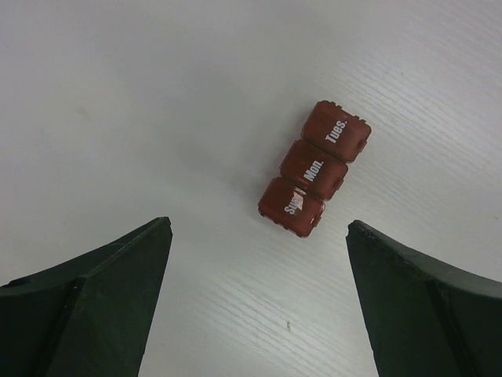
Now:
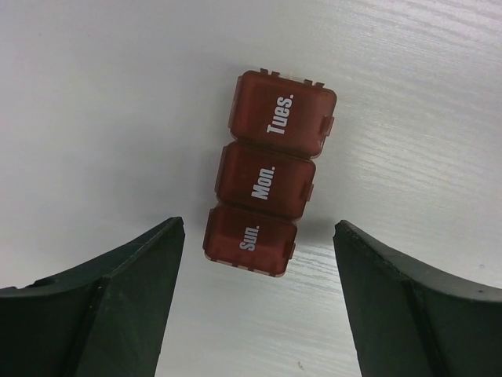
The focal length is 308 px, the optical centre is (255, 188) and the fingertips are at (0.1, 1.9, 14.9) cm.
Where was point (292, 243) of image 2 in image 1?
[318, 216]
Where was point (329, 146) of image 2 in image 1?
[360, 158]
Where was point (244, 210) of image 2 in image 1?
[294, 185]
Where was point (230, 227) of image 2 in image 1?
[282, 194]
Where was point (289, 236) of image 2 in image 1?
[318, 210]
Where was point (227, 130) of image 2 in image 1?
[299, 131]
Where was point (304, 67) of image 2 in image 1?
[358, 109]
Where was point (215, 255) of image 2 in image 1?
[264, 212]
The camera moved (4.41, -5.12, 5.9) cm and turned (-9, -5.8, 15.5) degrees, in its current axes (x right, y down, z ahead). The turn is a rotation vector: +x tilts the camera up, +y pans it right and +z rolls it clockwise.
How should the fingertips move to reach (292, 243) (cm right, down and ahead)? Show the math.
In image 1: (318, 216)
Lens distortion: small
Corrected for the turn = (318, 216) rotated by (9, 5.8, -15.5) degrees = (350, 145)
Shift in y = 145 − 243 = -98 px
Pixels from centre = 145 − 188 = -43 px
Depth = (focal length × move down − pixels from centre × move ahead) ÷ shift = (308 × (-5.12) − (-43) × 5.9) ÷ (-98) = (-1576.96 − (-253.7)) ÷ (-98) = -1323.26 ÷ (-98) = 13.5 cm
Right of the camera = (x − centre x) × depth ÷ focal length = (292 − 255) × 13.5 ÷ 308 = 1.6 cm
Down from the camera = (y − centre y) × depth ÷ focal length = (243 − 188) × 13.5 ÷ 308 = 2.4 cm
Offset = (right, down, depth) − fingertips = (1.6, 2.4, 13.5) − (0.1, 1.9, 14.9) = (1.5, 0.5, -1.4) cm
Between the fingers? yes
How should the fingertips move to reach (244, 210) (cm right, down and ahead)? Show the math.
In image 1: (294, 185)
Lens distortion: small
Corrected for the turn = (294, 185) rotated by (9, 5.8, -15.5) degrees = (318, 121)
Shift in y = 121 − 210 = -89 px
Pixels from centre = 121 − 188 = -67 px
Depth = (focal length × move down − pixels from centre × move ahead) ÷ shift = (308 × (-5.12) − (-67) × 5.9) ÷ (-89) = (-1576.96 − (-395.3)) ÷ (-89) = -1181.66 ÷ (-89) = 13.3 cm
Right of the camera = (x − centre x) × depth ÷ focal length = (244 − 255) × 13.3 ÷ 308 = -0.5 cm
Down from the camera = (y − centre y) × depth ÷ focal length = (210 − 188) × 13.3 ÷ 308 = 1.0 cm
Offset = (right, down, depth) − fingertips = (-0.5, 1.0, 13.3) − (0.1, 1.9, 14.9) = (-0.6, -0.9, -1.6) cm
Between the fingers? no
